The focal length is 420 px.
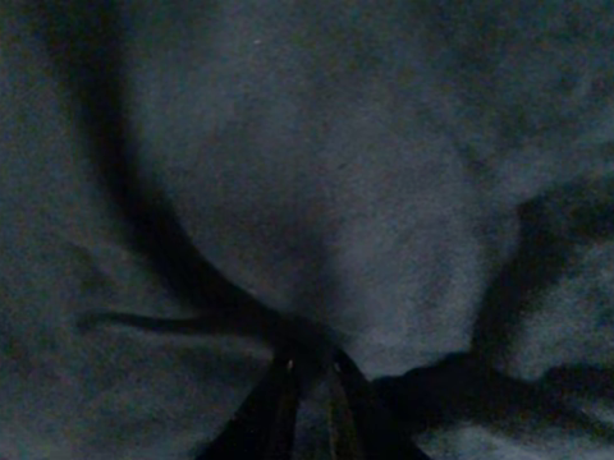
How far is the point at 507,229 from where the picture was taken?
3.20 inches

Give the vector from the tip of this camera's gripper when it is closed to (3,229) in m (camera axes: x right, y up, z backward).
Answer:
(-0.071, 0.035, -0.001)

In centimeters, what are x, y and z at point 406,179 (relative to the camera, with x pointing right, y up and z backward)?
(1.9, 1.0, -8.0)

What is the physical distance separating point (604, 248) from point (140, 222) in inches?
3.65

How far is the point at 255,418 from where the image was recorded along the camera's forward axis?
65 mm

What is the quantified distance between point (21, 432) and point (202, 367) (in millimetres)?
55

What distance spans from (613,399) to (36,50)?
0.14 meters

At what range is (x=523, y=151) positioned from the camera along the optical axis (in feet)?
0.25

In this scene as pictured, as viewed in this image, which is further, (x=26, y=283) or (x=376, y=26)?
(x=26, y=283)

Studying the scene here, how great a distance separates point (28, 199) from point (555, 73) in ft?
0.36

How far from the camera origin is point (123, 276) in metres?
0.09

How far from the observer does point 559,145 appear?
3.01 inches

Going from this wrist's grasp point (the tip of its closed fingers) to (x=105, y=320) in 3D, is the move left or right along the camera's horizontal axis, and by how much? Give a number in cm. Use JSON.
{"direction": "left", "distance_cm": 4.7}

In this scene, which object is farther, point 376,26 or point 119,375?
point 119,375

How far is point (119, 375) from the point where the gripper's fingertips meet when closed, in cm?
4.5

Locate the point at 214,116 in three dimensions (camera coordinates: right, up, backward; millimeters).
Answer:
(-18, 23, -83)

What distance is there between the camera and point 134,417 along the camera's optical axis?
0.10 m

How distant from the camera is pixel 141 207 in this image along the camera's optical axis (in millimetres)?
86

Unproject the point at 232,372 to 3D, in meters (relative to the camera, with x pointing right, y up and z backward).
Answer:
(-0.017, -0.032, -0.093)

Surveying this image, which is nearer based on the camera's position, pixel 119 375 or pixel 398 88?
pixel 398 88

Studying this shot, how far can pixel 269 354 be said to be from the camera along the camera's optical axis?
9.1 cm

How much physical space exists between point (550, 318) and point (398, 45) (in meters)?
0.06

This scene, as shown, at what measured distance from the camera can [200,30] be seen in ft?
0.26

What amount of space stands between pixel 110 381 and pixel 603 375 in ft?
0.36
